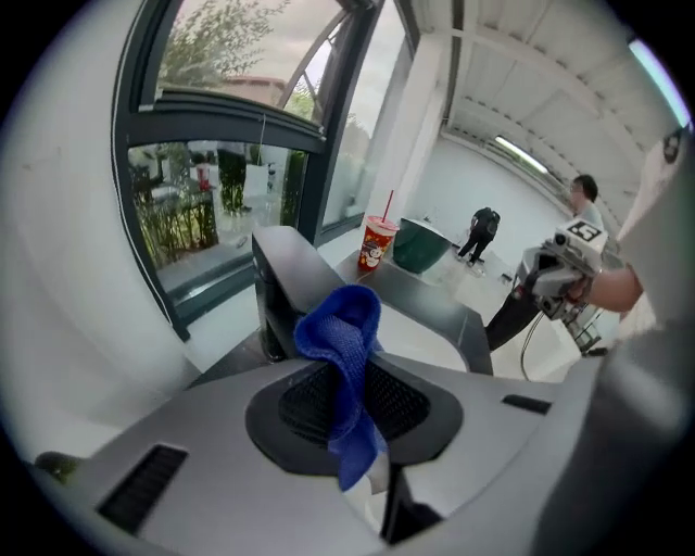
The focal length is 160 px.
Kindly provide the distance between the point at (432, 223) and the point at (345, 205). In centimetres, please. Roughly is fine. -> 319
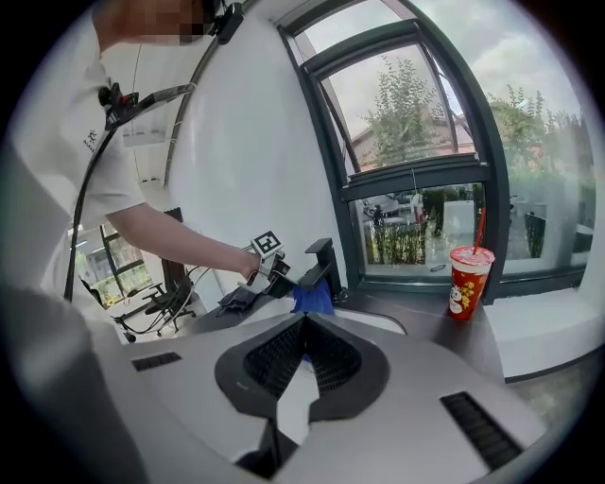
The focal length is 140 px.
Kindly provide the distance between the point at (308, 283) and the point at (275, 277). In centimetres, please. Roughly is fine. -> 8
